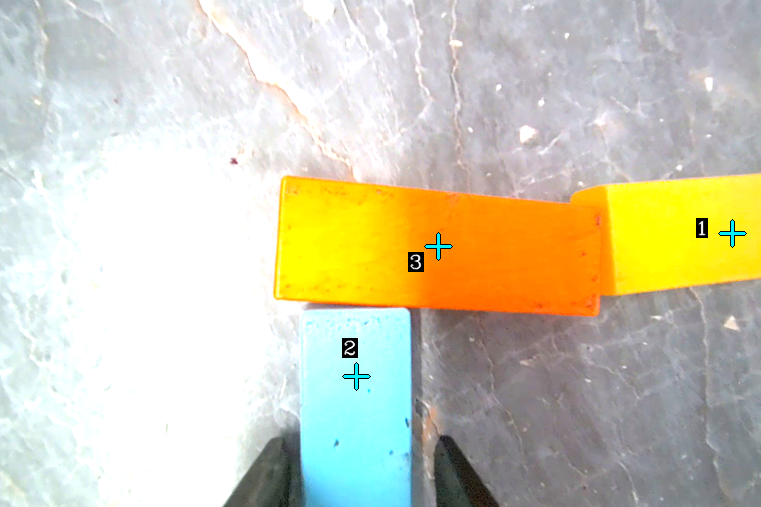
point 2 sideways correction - left: 2 mm
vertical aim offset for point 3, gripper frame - up: 52 mm
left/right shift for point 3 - right: 19 mm
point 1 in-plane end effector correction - right: 109 mm and up: 51 mm
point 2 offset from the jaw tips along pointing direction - 5 mm
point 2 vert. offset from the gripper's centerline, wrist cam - up: 25 mm
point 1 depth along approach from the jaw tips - 35 mm
